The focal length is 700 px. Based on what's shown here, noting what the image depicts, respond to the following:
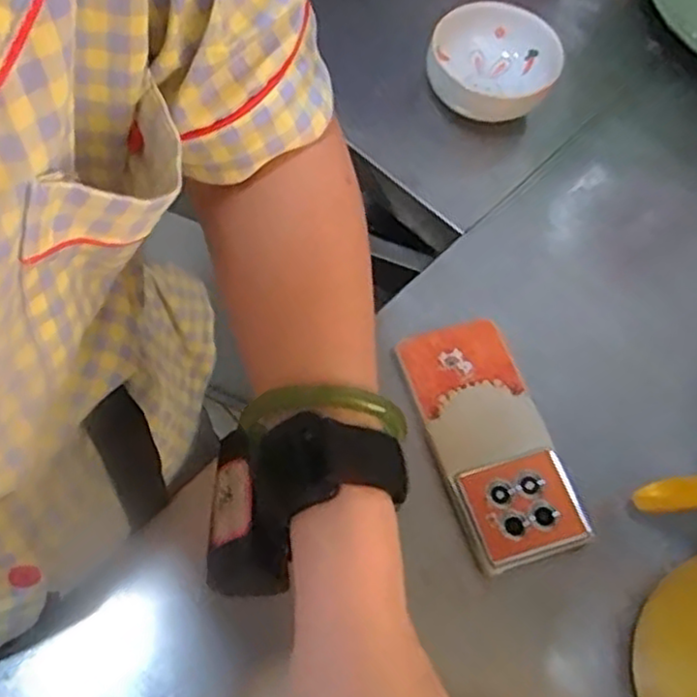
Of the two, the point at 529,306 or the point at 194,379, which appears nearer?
the point at 194,379

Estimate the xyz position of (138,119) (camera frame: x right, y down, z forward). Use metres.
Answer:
(-0.078, -0.084, 0.250)

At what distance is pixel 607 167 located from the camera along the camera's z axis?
68.1cm

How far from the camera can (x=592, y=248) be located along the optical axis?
26.40 inches

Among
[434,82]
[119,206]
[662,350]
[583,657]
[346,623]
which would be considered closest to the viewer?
[119,206]

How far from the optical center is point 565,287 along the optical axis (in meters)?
0.67

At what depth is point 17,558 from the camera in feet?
1.03

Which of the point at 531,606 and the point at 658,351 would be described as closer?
the point at 531,606

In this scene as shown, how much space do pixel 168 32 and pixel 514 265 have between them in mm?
490

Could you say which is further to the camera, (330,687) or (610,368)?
(610,368)

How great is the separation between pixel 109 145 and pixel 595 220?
520mm

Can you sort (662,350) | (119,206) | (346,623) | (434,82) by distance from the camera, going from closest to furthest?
1. (119,206)
2. (346,623)
3. (434,82)
4. (662,350)

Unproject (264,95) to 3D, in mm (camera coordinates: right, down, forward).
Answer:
(-33, -97, 266)

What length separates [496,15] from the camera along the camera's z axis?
607mm

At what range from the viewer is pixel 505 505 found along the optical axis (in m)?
0.47

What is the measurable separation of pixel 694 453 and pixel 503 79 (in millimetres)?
338

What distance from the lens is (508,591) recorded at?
1.593ft

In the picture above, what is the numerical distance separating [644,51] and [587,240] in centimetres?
18.0

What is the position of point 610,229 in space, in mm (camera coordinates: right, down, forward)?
(227, -106, 670)

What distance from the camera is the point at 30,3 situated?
17.4cm

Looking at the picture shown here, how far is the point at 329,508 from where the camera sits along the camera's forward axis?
0.864 ft

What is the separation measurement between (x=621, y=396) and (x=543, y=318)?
0.295ft

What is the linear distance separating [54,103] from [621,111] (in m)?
0.62
